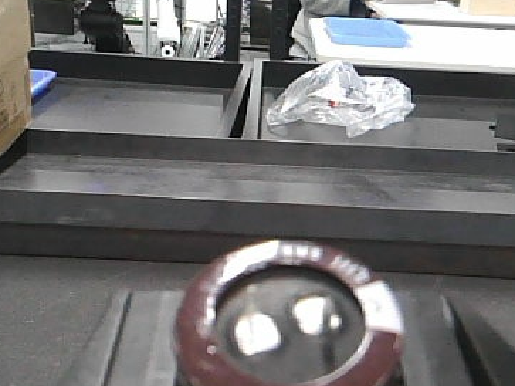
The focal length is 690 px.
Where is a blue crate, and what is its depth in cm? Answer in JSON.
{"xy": [346, 31], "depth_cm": 210.2}
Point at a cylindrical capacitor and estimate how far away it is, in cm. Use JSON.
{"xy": [290, 329], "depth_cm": 8.3}
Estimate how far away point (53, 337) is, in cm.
62.4
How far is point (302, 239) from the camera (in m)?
0.752
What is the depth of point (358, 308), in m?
0.086
